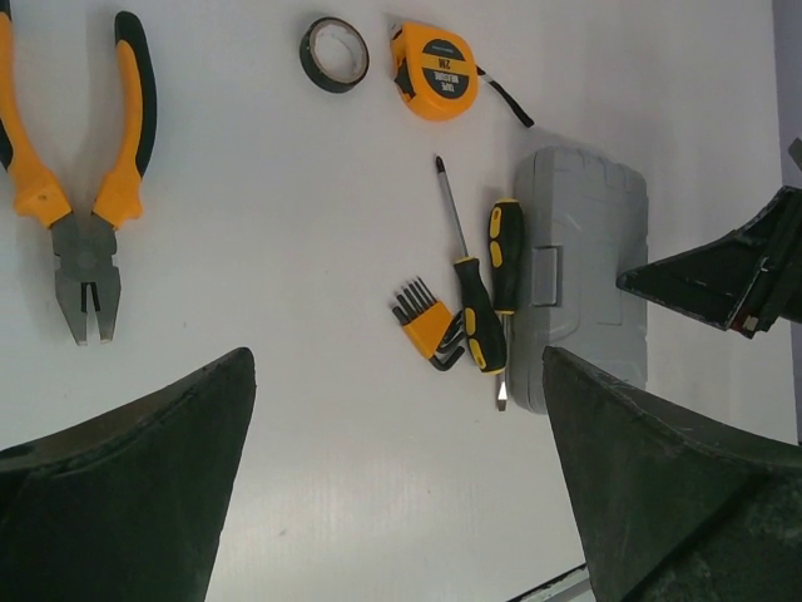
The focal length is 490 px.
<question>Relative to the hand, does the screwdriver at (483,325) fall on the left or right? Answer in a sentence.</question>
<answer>The screwdriver at (483,325) is positioned to the gripper's right.</answer>
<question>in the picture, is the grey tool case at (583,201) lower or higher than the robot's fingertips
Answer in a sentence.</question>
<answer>In the picture, the grey tool case at (583,201) appears higher than the robot's fingertips.</answer>
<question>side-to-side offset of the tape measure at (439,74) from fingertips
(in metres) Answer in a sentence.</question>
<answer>The lateral move that lines the hand up with the tape measure at (439,74) is 0.03 metres right.</answer>
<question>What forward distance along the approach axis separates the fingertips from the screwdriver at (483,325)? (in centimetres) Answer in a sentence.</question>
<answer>Ignoring sideways offset, the screwdriver at (483,325) is ahead of the fingertips along the gripper's axis by 12 centimetres.</answer>
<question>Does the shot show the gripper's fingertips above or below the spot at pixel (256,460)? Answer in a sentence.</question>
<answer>In the shot, the gripper's fingertips are above the spot at pixel (256,460).</answer>
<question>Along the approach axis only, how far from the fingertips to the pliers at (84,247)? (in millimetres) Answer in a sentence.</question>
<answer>The approach depth from the fingertips to the pliers at (84,247) is about 78 millimetres.</answer>
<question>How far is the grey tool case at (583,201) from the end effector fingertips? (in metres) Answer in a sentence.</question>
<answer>Distance from the claw tips to the grey tool case at (583,201) is estimated at 0.26 metres.</answer>
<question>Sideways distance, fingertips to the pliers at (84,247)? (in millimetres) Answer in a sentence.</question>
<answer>The lateral move that lines the hand up with the pliers at (84,247) is 142 millimetres left.</answer>
